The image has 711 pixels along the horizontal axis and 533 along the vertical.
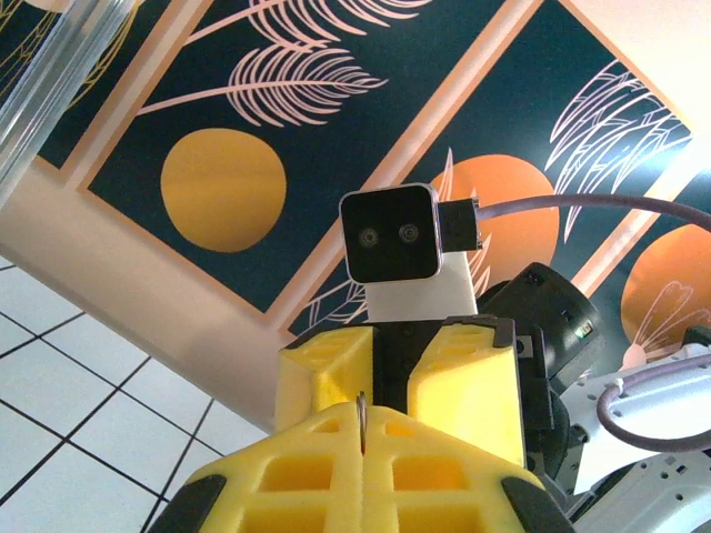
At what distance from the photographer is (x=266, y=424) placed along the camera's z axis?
0.689 meters

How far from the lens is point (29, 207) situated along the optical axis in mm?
616

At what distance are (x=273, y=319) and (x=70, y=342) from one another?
0.267m

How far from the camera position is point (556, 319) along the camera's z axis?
0.792ft

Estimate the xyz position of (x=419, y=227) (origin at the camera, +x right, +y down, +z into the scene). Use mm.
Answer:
(29, -18, 192)

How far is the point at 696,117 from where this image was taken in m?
0.650

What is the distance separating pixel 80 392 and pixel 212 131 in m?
0.370

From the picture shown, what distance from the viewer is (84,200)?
24.43 inches

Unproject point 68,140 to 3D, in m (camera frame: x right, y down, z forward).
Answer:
(-0.395, -0.178, 0.603)

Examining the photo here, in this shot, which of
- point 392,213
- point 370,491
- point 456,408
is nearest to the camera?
point 370,491

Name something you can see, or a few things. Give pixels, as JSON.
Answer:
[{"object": "thin steel ring", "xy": [363, 409]}]

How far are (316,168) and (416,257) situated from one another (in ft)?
1.530

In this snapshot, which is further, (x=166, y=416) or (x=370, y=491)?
(x=166, y=416)

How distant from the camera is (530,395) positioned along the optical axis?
175mm

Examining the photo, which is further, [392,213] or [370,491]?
[392,213]

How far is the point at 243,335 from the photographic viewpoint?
2.197 ft

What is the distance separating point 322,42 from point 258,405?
0.543 meters

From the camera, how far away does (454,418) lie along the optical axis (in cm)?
10.9
